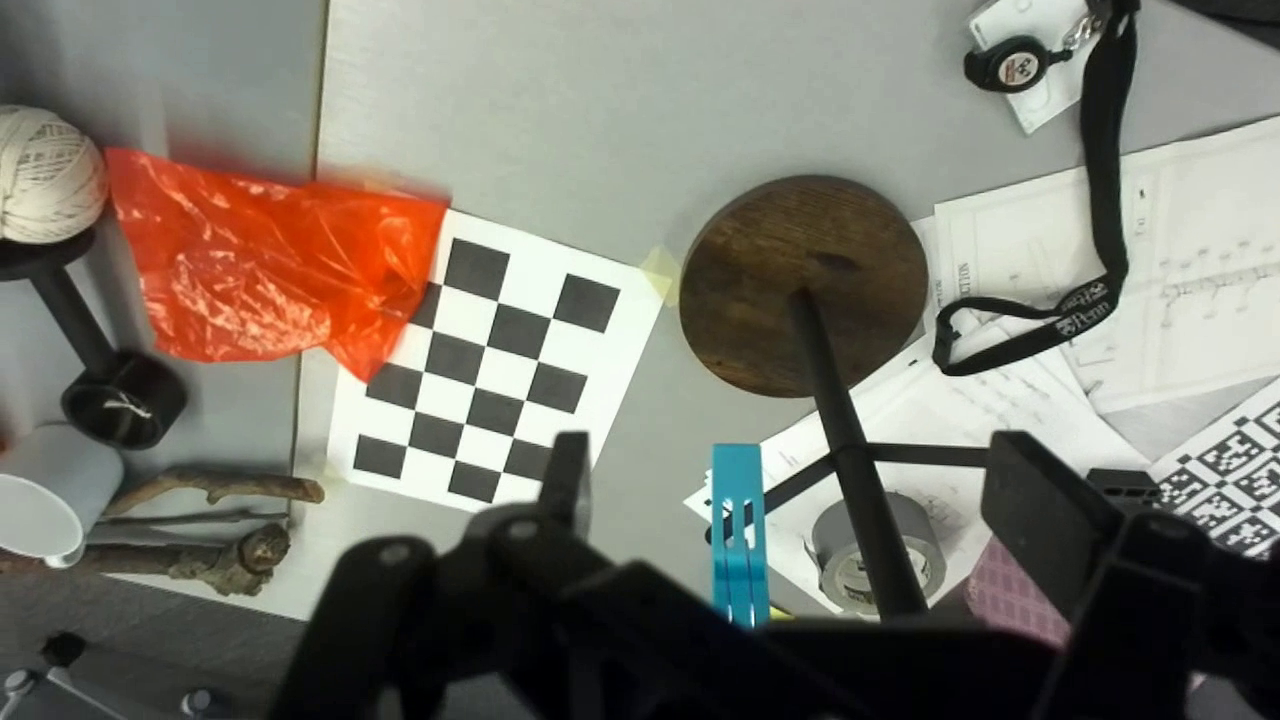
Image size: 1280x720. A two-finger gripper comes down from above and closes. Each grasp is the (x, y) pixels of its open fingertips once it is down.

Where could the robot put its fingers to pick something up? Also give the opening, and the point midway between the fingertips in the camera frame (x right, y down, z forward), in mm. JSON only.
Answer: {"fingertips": [[836, 561], [935, 543]], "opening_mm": 41, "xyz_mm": [103, 81, 311]}

